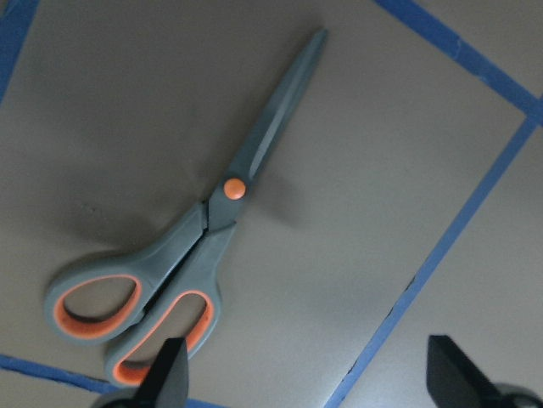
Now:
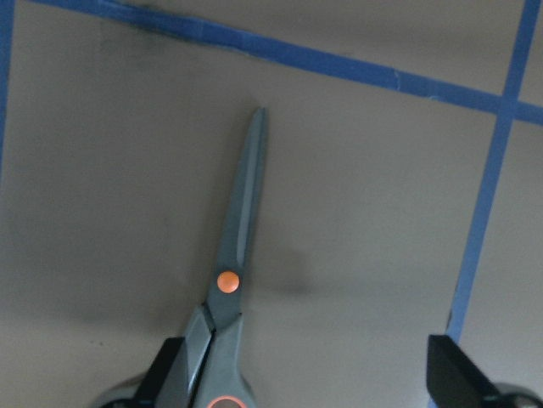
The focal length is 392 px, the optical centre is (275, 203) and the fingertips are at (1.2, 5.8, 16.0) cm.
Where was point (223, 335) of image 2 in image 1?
[213, 236]
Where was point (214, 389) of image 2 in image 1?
[189, 282]
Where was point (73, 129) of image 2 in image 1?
out of view
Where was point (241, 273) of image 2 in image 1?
[248, 184]
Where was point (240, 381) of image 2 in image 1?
[214, 281]
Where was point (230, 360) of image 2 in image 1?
[212, 261]
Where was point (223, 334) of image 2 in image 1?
[213, 235]
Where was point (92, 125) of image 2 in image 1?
out of view
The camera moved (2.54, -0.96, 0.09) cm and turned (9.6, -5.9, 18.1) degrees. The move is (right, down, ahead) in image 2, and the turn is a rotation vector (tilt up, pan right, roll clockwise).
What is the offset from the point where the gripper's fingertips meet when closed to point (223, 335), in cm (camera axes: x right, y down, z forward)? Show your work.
Match in image 1: (213, 236)
Lens distortion: small
With the camera's turn undone = (213, 236) rotated by (-9.6, 5.9, -18.1) degrees = (276, 314)
Parallax in x = 276 − 223 = 53 px
Pixels from centre = 276 − 275 = 1 px
Depth = (focal length × move right − pixels from centre × move ahead) / parallax = (392 × 2.54 − 1 × 0.09) / 53 = (995.68 − 0.09) / 53 = 995.59 / 53 = 18.8 cm
Right of the camera = (x − centre x) × depth / focal length = (223 − 275) × 18.8 / 392 = -2.5 cm
Down from the camera = (y − centre y) × depth / focal length = (335 − 203) × 18.8 / 392 = 6.3 cm
Offset = (right, down, depth) − fingertips = (-2.5, 6.3, 18.8) − (1.2, 5.8, 16.0) = (-3.7, 0.5, 2.8) cm
Would the fingertips close on that exact spot? no
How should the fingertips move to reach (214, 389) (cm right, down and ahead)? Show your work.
Match in image 1: (189, 282)
Lens distortion: small
With the camera's turn undone = (189, 282) rotated by (-9.6, 5.9, -18.1) degrees = (267, 369)
Parallax in x = 267 − 214 = 53 px
Pixels from centre = 267 − 275 = -8 px
Depth = (focal length × move right − pixels from centre × move ahead) / parallax = (392 × 2.54 − (-8) × 0.09) / 53 = (995.68 − (-0.72)) / 53 = 996.4 / 53 = 18.8 cm
Right of the camera = (x − centre x) × depth / focal length = (214 − 275) × 18.8 / 392 = -2.9 cm
Down from the camera = (y − centre y) × depth / focal length = (389 − 203) × 18.8 / 392 = 8.9 cm
Offset = (right, down, depth) − fingertips = (-2.9, 8.9, 18.8) − (1.2, 5.8, 16.0) = (-4.1, 3.1, 2.8) cm
Would the fingertips close on that exact spot? no
